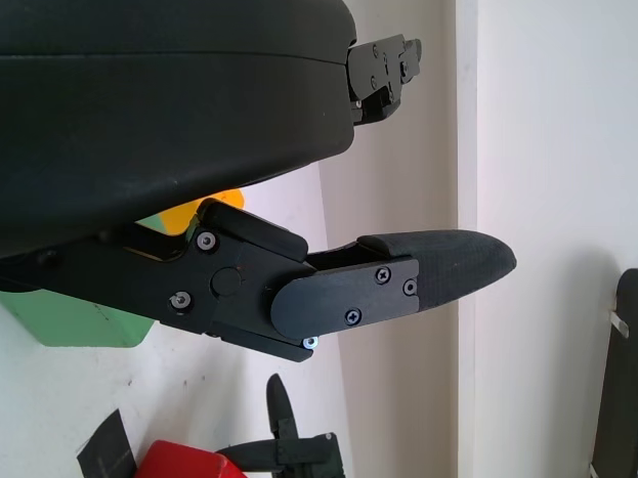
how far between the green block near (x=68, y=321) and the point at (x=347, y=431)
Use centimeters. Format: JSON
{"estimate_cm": 65.0}
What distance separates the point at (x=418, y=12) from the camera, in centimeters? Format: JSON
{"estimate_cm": 51.4}
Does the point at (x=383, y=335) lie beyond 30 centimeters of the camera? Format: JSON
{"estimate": true}
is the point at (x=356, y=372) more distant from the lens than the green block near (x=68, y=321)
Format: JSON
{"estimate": true}
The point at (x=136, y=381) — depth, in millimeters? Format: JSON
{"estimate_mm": 225}
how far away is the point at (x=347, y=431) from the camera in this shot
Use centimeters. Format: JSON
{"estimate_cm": 71.1}
